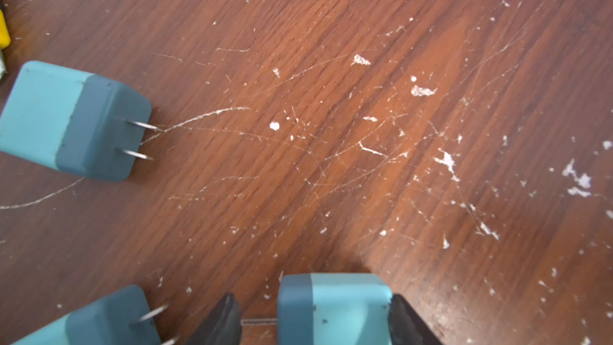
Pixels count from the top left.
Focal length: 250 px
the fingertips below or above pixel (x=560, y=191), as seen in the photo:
below
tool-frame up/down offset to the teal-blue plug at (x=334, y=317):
0.3 cm down
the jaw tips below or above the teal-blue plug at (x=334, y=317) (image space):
above
